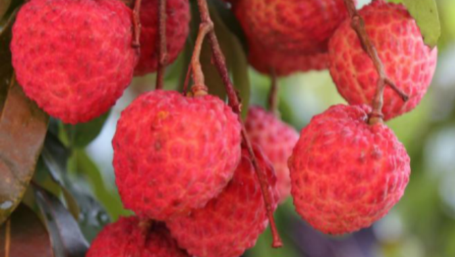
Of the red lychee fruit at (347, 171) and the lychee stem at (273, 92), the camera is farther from the lychee stem.
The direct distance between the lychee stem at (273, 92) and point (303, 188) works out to 108 mm.
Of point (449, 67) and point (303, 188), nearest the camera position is point (303, 188).
